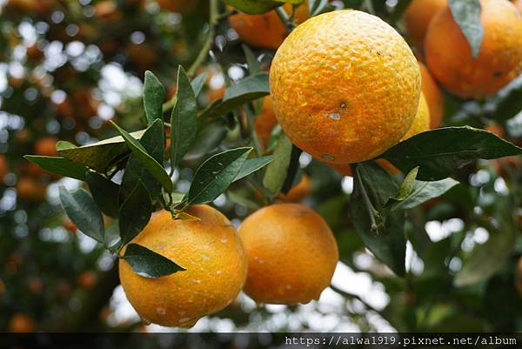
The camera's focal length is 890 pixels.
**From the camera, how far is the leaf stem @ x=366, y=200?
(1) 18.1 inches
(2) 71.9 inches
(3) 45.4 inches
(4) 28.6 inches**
(1)

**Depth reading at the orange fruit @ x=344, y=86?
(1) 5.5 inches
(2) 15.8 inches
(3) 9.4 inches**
(2)

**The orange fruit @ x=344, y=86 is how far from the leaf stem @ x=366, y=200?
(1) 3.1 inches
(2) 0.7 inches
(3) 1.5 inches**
(1)

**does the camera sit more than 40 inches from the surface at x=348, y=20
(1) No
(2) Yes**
(1)

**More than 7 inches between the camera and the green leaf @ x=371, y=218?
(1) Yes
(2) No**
(1)

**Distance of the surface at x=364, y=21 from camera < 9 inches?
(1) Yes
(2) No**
(2)

